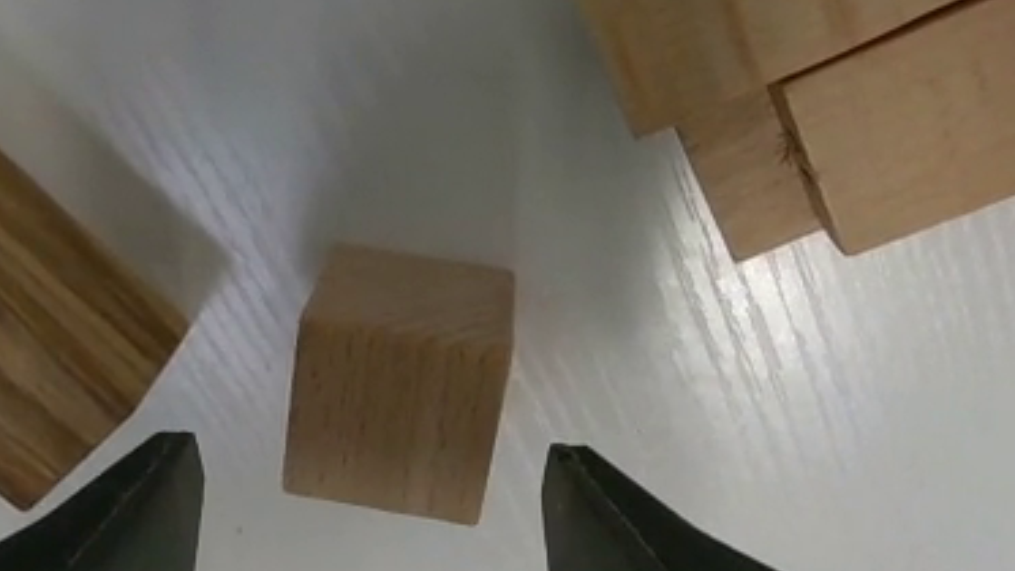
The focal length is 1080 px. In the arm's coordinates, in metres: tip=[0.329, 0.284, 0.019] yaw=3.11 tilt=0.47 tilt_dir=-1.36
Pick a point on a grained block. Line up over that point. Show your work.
Grained block: pixel (406, 335)
Going straight down, the gripper lands at: (366, 449)
Gap right in the image ≈ 0.005 m
Gap up in the image ≈ 0.018 m
Image right, in the arm's axes = (cos(yaw), sin(yaw)) = (cos(3.11), sin(3.11)) = (-1.000, 0.032)
Image up, in the arm's axes = (-sin(yaw), cos(yaw)) = (-0.032, -1.000)
Move = gap right × image right + gap up × image up = 0.005 × (-1.000, 0.032) + 0.018 × (-0.032, -1.000) = (-0.006, -0.018) m
Target = tip + move = (0.329, 0.284) + (-0.006, -0.018) = (0.323, 0.266) m
Length of the move = √((-0.006)² + (-0.018)²) = 0.019 m
Lined up to begin with (within 0.02 m)? 0.019 < 0.02, so yes
